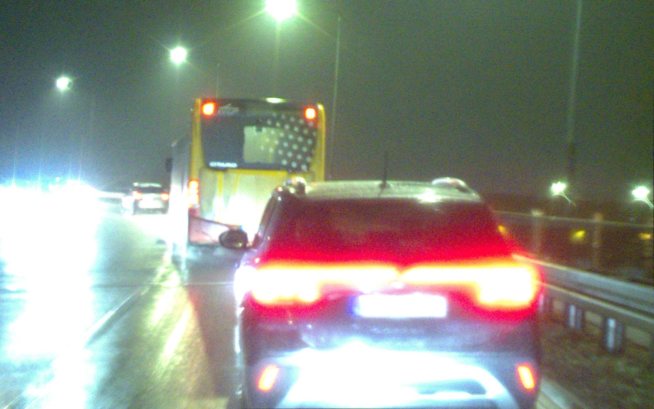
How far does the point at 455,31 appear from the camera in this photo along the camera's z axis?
5672mm

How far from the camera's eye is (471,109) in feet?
19.0

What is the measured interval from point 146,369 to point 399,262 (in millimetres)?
4338

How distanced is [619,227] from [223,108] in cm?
721

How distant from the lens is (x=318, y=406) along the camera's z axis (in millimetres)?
5664

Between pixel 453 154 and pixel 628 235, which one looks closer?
pixel 453 154

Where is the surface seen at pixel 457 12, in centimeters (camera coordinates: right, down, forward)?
(66, -92, 579)

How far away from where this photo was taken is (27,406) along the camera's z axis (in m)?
7.90

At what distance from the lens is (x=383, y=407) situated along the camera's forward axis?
5628 mm

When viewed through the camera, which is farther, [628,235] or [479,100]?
[628,235]

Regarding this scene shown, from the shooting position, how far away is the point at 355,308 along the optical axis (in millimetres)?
5741

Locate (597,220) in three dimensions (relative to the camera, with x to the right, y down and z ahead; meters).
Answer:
(5.27, 0.39, 22.59)

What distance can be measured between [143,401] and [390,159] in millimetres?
3145

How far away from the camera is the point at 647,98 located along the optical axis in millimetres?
22417

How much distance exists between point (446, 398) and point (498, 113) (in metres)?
1.41

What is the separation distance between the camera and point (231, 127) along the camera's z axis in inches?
826

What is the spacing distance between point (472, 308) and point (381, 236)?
58 centimetres

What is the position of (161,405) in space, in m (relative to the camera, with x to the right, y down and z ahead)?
(-1.12, 1.40, 8.02)

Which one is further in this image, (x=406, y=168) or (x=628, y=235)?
(x=628, y=235)

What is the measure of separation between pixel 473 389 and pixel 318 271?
942 mm

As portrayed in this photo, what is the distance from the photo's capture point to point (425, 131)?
5.74 meters
